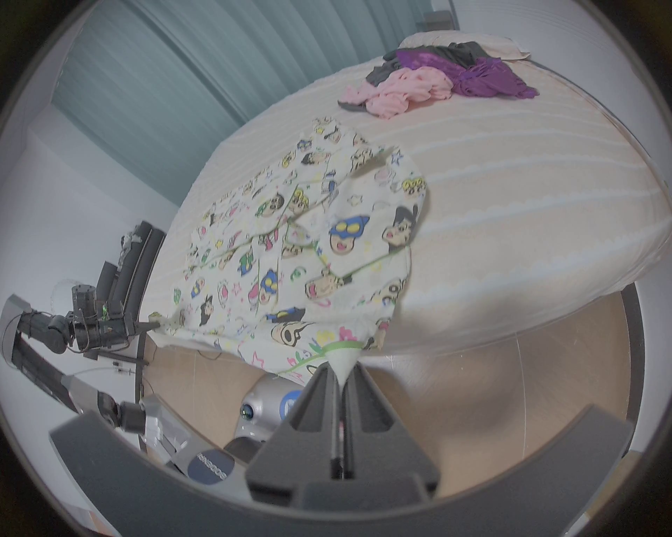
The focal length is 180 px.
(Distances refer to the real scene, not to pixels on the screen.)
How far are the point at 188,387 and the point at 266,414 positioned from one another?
41.51 inches

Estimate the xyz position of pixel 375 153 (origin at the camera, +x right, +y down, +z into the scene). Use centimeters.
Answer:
(6.0, -17.3, 24.1)

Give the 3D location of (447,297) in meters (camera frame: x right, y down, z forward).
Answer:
(0.111, 0.029, 0.163)

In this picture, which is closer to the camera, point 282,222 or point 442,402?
point 282,222

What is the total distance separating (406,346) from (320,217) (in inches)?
8.59

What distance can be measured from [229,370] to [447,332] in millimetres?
987

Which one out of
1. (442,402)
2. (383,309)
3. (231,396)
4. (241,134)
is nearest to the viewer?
(383,309)

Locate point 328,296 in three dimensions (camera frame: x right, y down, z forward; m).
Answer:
(-0.009, 0.031, 0.198)

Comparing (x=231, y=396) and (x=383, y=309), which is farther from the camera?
(x=231, y=396)

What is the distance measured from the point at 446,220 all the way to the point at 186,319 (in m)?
0.537

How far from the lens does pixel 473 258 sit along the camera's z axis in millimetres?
160

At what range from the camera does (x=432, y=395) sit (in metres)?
0.423

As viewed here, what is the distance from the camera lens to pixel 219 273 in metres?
0.325

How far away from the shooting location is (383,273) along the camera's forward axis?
0.623 ft

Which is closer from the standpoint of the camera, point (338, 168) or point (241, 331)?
point (241, 331)

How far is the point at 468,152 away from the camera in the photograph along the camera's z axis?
205 mm

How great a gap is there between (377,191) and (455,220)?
0.112 m

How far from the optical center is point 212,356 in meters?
0.851

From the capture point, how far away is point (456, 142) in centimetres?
22.1

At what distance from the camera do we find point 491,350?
1.312 ft

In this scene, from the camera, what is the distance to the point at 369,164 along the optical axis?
26.1cm

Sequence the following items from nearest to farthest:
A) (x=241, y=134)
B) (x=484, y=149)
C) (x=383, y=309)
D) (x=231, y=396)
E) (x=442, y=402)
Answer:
1. (x=383, y=309)
2. (x=484, y=149)
3. (x=442, y=402)
4. (x=231, y=396)
5. (x=241, y=134)

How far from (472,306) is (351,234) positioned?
155 millimetres
